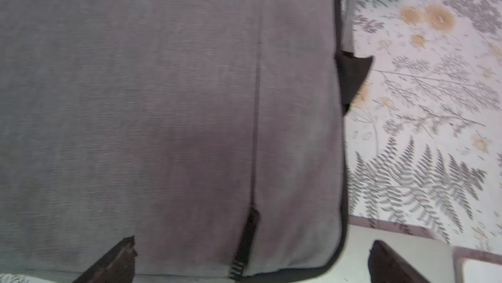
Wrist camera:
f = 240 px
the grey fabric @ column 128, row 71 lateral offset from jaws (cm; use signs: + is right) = -8.2
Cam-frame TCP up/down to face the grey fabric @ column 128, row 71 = up
